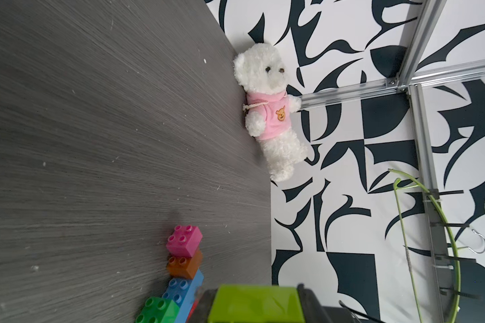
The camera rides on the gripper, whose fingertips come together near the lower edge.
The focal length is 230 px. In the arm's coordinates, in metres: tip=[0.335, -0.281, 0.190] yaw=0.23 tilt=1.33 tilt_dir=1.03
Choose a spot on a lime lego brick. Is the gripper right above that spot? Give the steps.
Lime lego brick: pixel (256, 310)
Spot straight below the gripper: (11, 285)
Gap right in the image ≈ -0.018 m (as if seen from straight overhead; perspective puts the point's pixel right of the landing spot)
Gap up in the image ≈ 0.002 m
Image right, in the arm's axes = (cos(yaw), sin(yaw)) = (cos(0.23), sin(0.23)) = (0.974, 0.228)
Image up, in the arm's axes = (-sin(yaw), cos(yaw)) = (-0.228, 0.974)
Move = gap right * image right + gap up * image up = -0.018 * (0.974, 0.228) + 0.002 * (-0.228, 0.974) = (-0.018, -0.002) m
Goal = tip + move = (0.335, -0.281) + (-0.018, -0.002) = (0.317, -0.283) m
Length of the move = sqrt((-0.018)^2 + (-0.002)^2) = 0.018 m
Lined up (within 0.02 m)? 0.018 < 0.02, so yes
